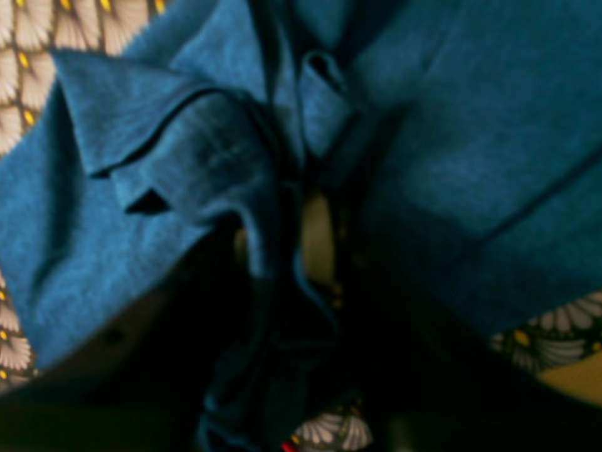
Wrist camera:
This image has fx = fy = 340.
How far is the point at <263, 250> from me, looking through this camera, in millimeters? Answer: 96
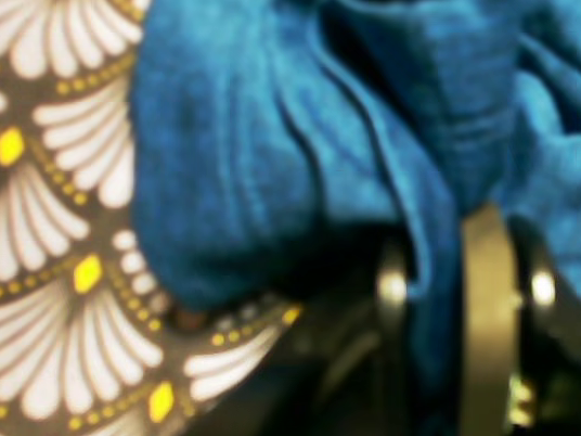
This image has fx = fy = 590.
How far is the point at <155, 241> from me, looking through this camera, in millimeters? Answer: 112
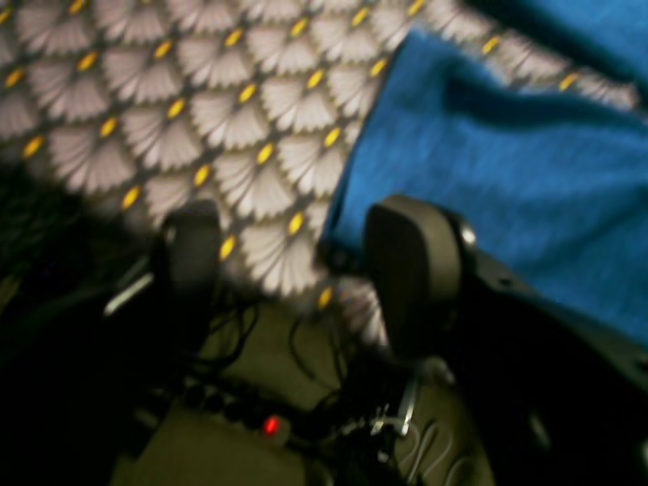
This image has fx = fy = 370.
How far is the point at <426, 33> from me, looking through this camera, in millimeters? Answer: 163
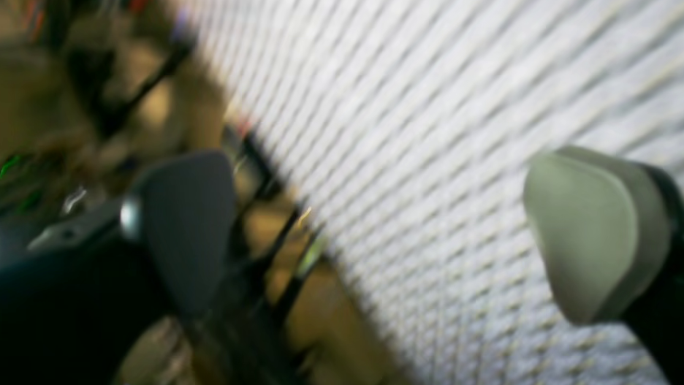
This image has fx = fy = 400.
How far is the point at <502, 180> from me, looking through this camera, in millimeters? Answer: 269
